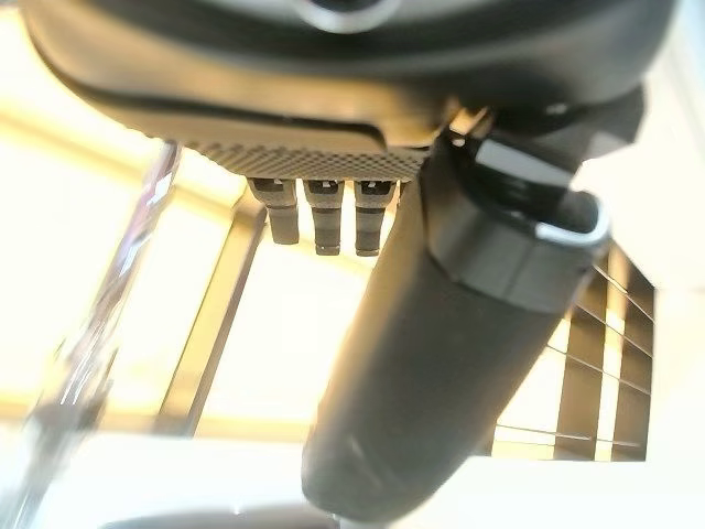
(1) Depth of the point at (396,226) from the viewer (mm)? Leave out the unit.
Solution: 63
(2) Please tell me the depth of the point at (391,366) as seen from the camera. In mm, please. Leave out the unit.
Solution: 68
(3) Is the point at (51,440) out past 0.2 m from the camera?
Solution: Yes
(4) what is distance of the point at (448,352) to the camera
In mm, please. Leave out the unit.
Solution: 62
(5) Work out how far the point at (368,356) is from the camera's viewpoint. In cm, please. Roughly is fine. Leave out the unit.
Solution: 7
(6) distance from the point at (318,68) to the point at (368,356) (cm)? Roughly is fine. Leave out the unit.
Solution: 5
